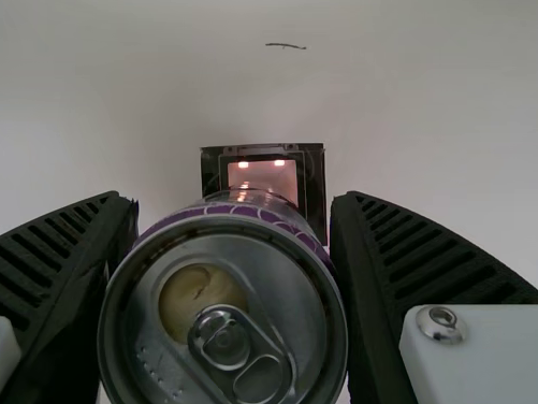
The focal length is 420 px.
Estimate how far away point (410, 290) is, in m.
0.08
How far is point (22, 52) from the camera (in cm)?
23.7
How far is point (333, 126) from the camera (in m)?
0.24
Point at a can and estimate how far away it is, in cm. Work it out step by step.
Position in the image: (221, 336)
Opposite edges: (102, 309), (343, 309)
Span in pixels = 343 - 102 = 241 px
Physical span ≈ 5.4 cm
Depth = focal length × physical span / span in pixels = 420 × 5.4 / 241 = 9.4 cm
